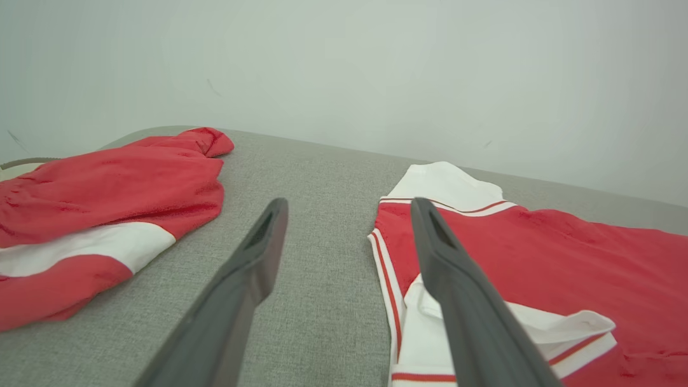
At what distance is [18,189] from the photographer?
0.184 metres

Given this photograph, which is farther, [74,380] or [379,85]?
[379,85]

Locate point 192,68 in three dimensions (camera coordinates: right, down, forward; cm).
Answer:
(-27.7, -22.8, 55.9)

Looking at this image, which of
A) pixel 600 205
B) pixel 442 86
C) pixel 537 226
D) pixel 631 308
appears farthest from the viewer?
pixel 442 86

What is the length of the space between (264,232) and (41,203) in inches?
7.42

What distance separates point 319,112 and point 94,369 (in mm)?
513

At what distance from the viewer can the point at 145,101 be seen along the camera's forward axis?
0.586 m

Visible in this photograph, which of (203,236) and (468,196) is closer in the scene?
(203,236)

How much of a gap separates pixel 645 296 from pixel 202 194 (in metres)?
0.393

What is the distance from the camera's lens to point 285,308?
0.659ft

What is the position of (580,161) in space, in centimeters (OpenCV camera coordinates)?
(49.8, -6.7, 62.9)

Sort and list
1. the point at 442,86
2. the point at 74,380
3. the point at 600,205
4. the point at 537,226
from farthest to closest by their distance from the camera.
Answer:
the point at 442,86, the point at 600,205, the point at 537,226, the point at 74,380

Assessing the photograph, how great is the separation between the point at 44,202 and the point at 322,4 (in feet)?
1.586

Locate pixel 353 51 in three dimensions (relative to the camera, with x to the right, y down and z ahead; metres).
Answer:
(0.018, -0.252, 0.545)

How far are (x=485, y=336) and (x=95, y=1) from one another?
2.382 ft

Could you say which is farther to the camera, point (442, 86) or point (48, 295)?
point (442, 86)

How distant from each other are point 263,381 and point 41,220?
0.167m

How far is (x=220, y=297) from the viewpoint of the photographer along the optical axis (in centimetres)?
7.0

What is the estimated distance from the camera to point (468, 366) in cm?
6.2

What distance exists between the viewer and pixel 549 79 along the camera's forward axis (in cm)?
55.6

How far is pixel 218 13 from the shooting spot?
517 millimetres

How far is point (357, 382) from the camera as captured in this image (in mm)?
172

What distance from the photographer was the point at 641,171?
0.635m
